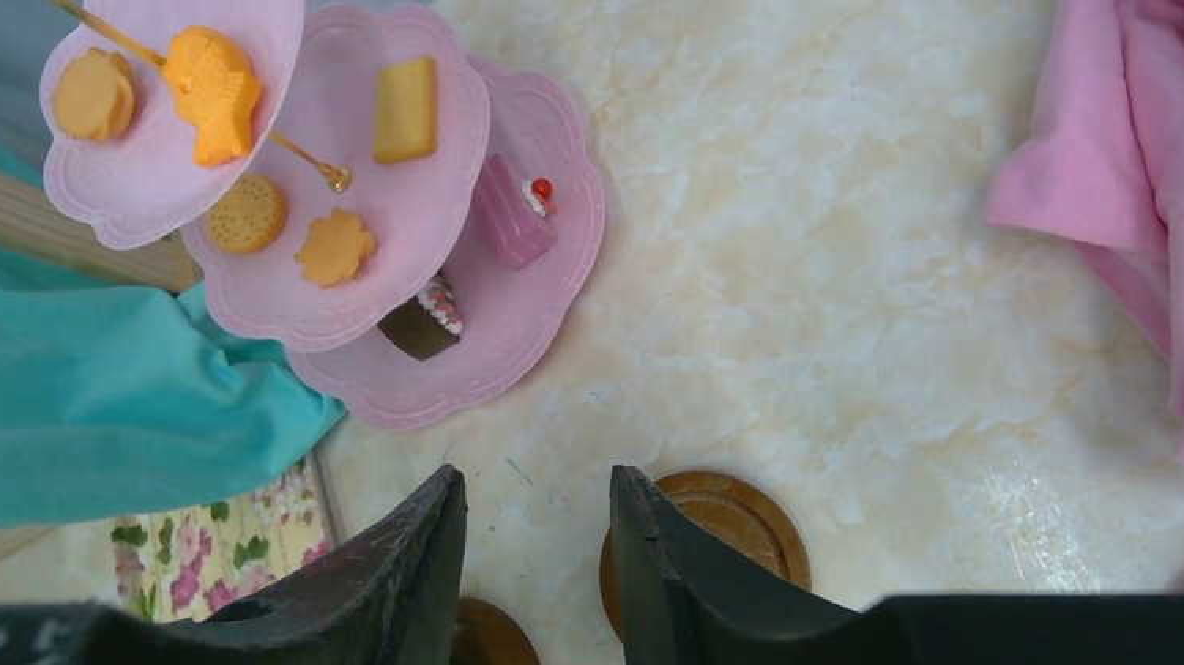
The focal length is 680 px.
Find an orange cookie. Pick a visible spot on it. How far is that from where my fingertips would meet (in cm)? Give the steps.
Where the fingertips would meet: at (540, 477), depth ~ 14.9 cm
Orange cookie: at (342, 243), depth ~ 35.6 cm
Ahead = object depth - fingertip depth = 35.6 - 14.9 = 20.7 cm
Right of the fingertips ~ -10.9 cm
Down from the fingertips ~ -9.3 cm
Distance = sqrt(ahead**2 + right**2 + down**2) = sqrt(20.7**2 + (-10.9)**2 + (-9.3)**2) = 25.2 cm
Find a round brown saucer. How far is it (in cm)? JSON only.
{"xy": [737, 512], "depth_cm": 34.9}
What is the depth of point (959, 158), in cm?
34.4
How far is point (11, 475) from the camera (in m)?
0.339
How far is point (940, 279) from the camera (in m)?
0.338
